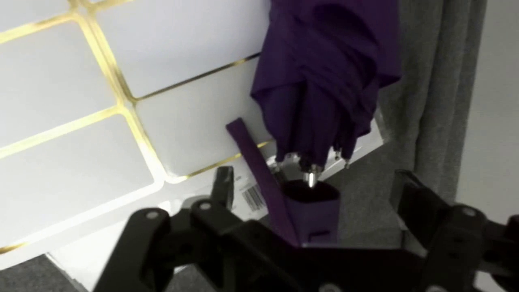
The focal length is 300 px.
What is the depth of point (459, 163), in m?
0.240
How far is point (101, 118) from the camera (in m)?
0.166
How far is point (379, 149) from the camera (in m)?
0.217
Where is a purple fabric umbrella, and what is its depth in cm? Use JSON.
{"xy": [330, 60], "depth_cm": 12.8}
